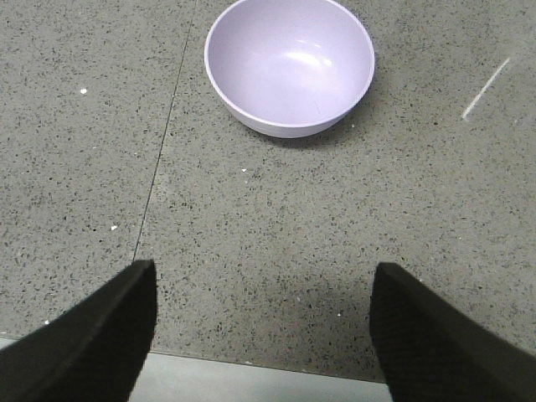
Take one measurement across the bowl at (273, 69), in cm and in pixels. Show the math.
Real size ≈ 12.9 cm
Opposite edges: (206, 69), (373, 69)
Size in the image = 373 - 206 = 167 px
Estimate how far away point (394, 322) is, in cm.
10.3
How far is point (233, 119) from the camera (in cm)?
36.7
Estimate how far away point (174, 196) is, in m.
0.338
